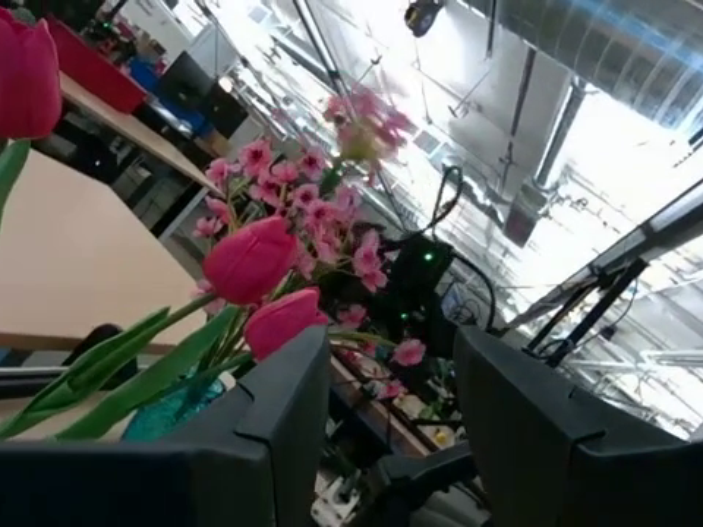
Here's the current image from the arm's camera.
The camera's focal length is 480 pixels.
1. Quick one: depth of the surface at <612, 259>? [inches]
Looks like 114.7 in.
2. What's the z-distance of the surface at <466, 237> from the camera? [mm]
It's 5630 mm away.
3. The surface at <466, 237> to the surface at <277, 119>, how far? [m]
That's roughly 2.564 m.
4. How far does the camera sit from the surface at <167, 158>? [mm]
3179 mm from the camera.
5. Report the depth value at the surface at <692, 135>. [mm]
2248 mm or so.
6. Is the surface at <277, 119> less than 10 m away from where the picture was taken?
yes
